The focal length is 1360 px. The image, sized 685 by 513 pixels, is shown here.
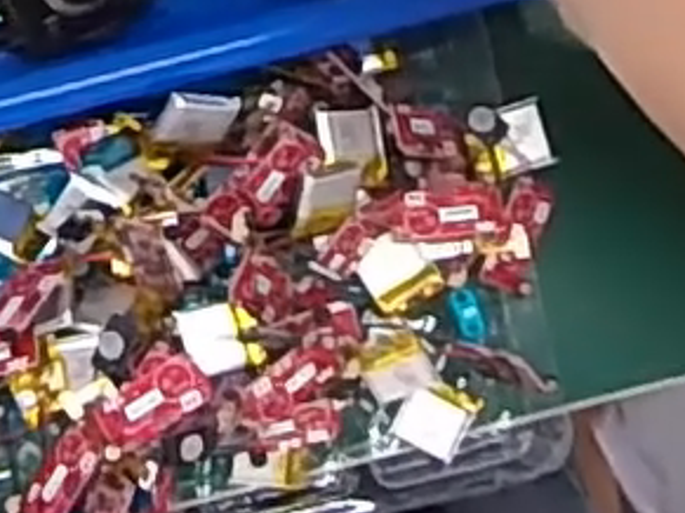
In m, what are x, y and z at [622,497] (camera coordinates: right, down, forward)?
(0.164, 0.144, 0.865)

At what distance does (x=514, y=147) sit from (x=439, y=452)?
8.7 cm

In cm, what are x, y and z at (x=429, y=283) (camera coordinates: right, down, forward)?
(2.3, 0.7, 37.9)

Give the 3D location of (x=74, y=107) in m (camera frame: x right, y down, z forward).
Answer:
(-0.072, -0.041, 0.362)

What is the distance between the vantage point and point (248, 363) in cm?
35.5

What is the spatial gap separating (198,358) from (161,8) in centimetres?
9.7

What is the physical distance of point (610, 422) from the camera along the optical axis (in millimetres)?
867

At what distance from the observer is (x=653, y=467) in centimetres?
86.1

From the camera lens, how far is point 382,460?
0.388 m

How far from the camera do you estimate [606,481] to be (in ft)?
2.825

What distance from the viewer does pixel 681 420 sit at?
2.799ft

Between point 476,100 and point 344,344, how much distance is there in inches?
3.08

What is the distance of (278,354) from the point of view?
1.171 feet

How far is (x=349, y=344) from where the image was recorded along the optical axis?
37.0 cm

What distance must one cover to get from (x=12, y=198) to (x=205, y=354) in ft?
0.234

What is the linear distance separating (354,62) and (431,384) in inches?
3.58

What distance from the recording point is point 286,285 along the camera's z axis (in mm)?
365

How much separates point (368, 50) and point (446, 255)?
0.198ft
